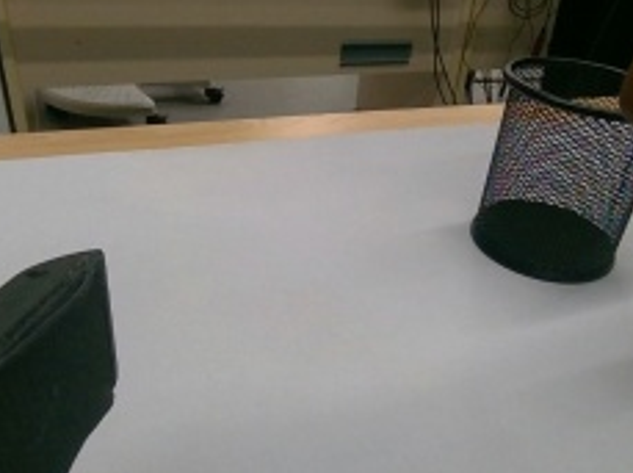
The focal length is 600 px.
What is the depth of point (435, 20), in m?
1.593
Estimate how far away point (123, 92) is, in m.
1.936
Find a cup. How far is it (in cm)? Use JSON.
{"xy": [570, 156], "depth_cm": 28.9}
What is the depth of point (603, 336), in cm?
28.7
